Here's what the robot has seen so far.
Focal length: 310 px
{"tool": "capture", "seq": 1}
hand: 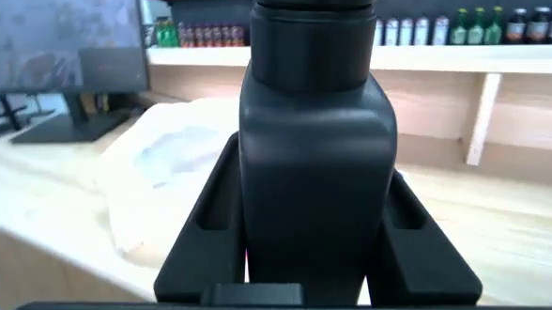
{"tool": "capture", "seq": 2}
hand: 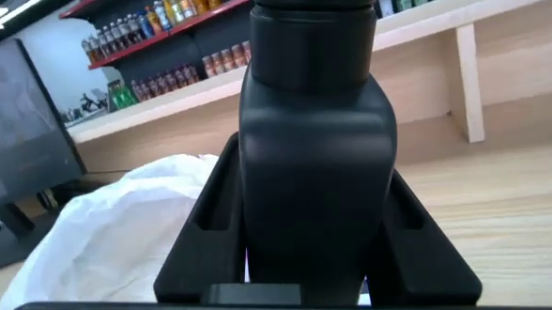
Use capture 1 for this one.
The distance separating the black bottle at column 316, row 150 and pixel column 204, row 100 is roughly 0.51 m.
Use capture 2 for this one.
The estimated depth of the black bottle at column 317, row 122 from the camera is 0.07 m.
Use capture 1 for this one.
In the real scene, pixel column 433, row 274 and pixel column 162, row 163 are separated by 0.53 m, point to point.
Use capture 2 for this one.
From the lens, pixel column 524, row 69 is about 0.44 m away.
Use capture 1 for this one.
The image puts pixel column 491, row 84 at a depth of 0.44 m.
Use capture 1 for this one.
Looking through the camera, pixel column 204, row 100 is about 0.55 m away.
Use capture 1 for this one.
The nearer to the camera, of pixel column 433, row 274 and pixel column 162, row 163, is pixel column 433, row 274.
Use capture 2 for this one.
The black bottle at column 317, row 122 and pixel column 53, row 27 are 4.36 m apart.
